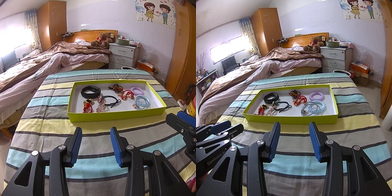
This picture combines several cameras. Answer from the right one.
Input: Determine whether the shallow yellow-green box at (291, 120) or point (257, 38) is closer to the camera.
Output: shallow yellow-green box at (291, 120)
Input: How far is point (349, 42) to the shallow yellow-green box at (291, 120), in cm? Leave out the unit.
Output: 154.7
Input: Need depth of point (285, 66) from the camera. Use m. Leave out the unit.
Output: 1.045
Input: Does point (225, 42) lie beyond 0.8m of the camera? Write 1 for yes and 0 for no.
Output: 1
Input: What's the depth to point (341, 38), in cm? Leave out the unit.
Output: 123.8
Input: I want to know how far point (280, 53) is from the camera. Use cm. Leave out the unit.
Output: 185.8
